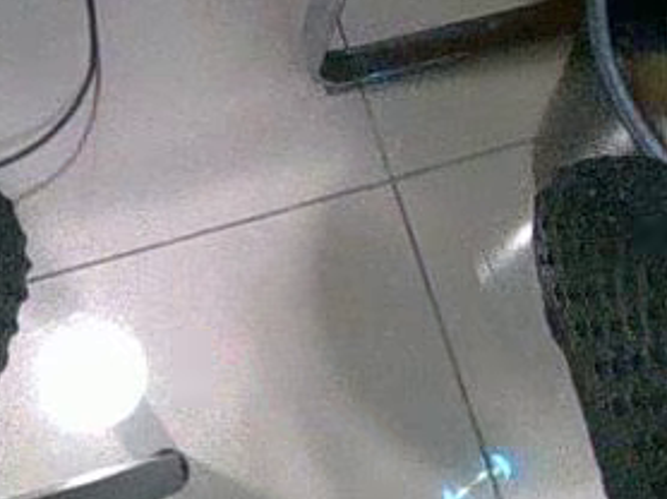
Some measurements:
[INFO] nearer the camera, the surface at (320, 289) or the surface at (641, 200): The surface at (641, 200)
[INFO] the surface at (387, 293) ↔ the surface at (370, 404) distance: 3.0 inches
[INFO] range to the surface at (387, 293): 27.2 inches
